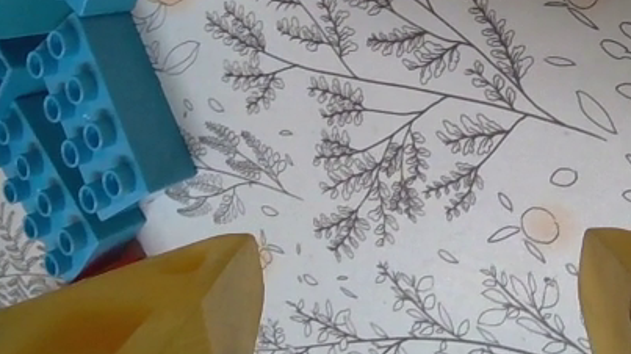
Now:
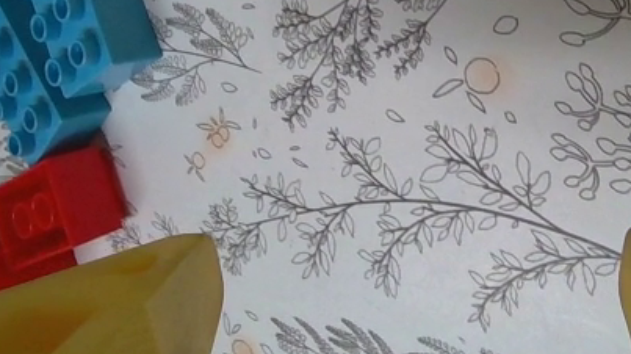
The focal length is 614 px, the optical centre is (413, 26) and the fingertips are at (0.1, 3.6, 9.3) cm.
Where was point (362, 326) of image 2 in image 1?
out of view
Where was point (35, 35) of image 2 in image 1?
[66, 160]
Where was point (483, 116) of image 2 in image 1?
[542, 266]
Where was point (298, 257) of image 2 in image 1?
out of view
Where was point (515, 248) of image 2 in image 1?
out of view
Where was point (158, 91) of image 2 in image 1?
[195, 207]
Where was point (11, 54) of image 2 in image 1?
[42, 170]
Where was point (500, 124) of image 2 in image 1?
[561, 275]
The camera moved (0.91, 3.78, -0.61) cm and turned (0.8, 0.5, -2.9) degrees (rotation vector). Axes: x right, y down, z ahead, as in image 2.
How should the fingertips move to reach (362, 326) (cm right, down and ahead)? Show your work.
Same point in image 1: out of view, so can't triangulate
Depth ≈ 17.3 cm
Right of the camera = (x − centre x) × depth / focal length = (362 − 413) × 17.3 / 614 = -1.4 cm
Down from the camera = (y − centre y) × depth / focal length = (326 − 26) × 17.3 / 614 = 8.5 cm
From the fingertips = (right, down, depth) − fingertips = (-1.4, 8.5, 17.3) − (0.1, 3.6, 9.3) = (-1.5, 4.9, 8.0) cm
Between the fingers? no
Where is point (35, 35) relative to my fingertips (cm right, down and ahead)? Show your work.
Same point in image 1: (66, 160)
Lens distortion: small
Corrected for the turn = (66, 160) rotated by (-0.8, -0.5, 2.9) degrees = (51, 152)
Shift in y = 152 − 35 = 117 px
Pixels from centre = 152 − 26 = 126 px
Depth = (focal length × move down − pixels from centre × move ahead) / shift = (614 × 3.78 − 126 × (-0.61)) / 117 = (2320.92 − (-76.86)) / 117 = 2397.78 / 117 = 20.5 cm
Right of the camera ≈ -12.8 cm
Down from the camera ≈ 0.3 cm
From the fingertips = (right, down, depth) − fingertips = (-12.8, 0.3, 20.5) − (0.1, 3.6, 9.3) = (-12.9, -3.3, 11.2) cm
Between the fingers? no
